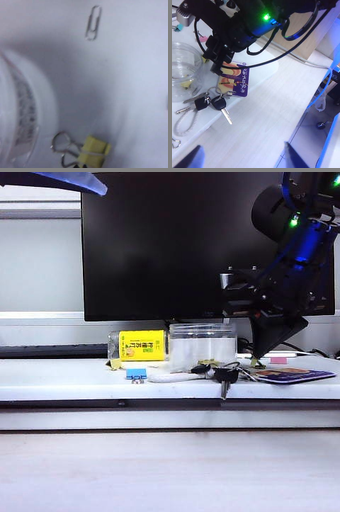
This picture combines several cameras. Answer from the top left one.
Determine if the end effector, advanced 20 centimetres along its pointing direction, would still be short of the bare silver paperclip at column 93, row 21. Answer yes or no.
no

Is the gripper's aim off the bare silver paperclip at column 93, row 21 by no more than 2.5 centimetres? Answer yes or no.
no

